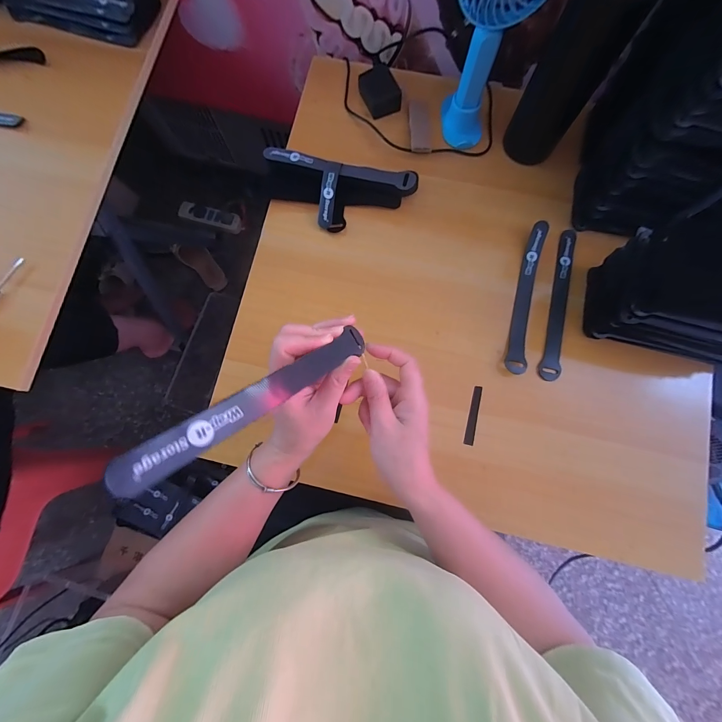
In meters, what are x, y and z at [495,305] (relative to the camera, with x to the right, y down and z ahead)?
(0.176, -0.073, 0.414)

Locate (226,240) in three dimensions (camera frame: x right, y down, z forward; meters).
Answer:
(-0.418, -0.376, 0.985)

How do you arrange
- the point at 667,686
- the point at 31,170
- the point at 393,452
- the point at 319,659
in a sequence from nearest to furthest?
1. the point at 319,659
2. the point at 393,452
3. the point at 31,170
4. the point at 667,686

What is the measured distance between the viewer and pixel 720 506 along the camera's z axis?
0.454 meters

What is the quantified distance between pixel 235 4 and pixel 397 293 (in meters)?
0.542

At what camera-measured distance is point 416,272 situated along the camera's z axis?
424 mm

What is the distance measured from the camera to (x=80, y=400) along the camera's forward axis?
2.894ft

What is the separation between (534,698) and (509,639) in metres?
0.028

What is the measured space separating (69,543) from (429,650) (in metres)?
1.155

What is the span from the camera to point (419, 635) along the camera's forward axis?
0.624 feet

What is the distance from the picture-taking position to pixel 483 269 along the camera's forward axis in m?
0.425

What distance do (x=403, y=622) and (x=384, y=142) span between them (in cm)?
54.7

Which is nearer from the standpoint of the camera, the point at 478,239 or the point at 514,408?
the point at 514,408

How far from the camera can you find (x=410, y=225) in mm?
440

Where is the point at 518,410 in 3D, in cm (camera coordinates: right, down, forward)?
(18.8, 6.0, 37.9)

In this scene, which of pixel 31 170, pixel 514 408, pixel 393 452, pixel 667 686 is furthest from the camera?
pixel 667 686

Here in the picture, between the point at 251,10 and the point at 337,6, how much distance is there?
0.148 metres

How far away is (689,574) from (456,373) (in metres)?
0.358

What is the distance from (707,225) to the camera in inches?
15.22

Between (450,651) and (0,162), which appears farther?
(0,162)

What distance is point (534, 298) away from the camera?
41.3 cm

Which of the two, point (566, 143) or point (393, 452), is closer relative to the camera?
point (393, 452)

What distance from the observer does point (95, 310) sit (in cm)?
64.3
